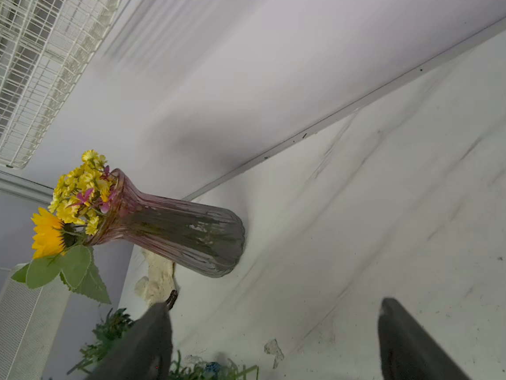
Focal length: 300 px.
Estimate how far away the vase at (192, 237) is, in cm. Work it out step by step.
Physical span ≈ 20.6 cm
Edge pixels: (109, 209), (241, 254)
Apparent span = √((241 − 109)² + (254 − 209)²) = 139 px
Distance from the camera = focal length × physical span / apparent span = 300 × 20.6 / 139 = 44.5 cm
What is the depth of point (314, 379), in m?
0.32
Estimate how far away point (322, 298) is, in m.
0.35
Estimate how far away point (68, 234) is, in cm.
36.7
